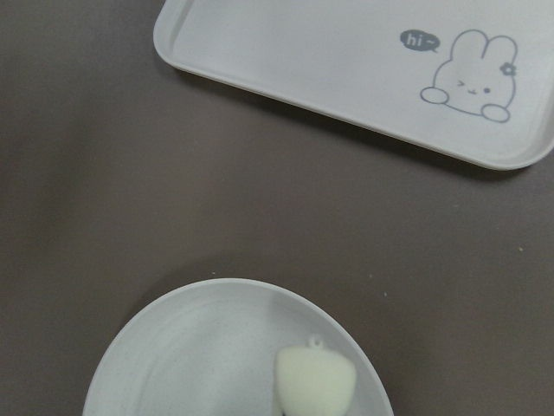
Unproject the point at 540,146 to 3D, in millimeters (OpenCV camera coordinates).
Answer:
(170, -39, 259)

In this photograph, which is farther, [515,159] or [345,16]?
[345,16]

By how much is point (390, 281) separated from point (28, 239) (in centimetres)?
28.7

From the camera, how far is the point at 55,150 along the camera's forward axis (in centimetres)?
33.9

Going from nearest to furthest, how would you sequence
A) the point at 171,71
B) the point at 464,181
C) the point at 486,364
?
the point at 486,364
the point at 464,181
the point at 171,71

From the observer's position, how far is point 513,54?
0.276 m

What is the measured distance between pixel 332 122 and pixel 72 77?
23.4 centimetres

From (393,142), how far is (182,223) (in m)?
0.166

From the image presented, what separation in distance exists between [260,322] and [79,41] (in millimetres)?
294

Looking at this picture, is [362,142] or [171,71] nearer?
[362,142]

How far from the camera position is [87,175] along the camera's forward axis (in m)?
0.328

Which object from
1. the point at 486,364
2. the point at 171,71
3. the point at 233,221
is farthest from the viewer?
the point at 171,71

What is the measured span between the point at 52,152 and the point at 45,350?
0.160 meters

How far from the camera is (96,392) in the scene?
261 millimetres

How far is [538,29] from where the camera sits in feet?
0.906

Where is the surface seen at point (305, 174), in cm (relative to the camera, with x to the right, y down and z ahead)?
(2.0, -2.3, 29.2)

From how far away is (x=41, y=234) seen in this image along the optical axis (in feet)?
1.070

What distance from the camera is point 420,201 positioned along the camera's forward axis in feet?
0.892

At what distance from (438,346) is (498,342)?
0.116ft

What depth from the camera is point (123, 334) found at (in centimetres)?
26.6

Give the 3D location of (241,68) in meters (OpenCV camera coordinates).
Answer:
(-0.029, -0.110, 0.317)

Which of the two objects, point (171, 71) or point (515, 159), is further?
point (171, 71)

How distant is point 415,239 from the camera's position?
26.8cm
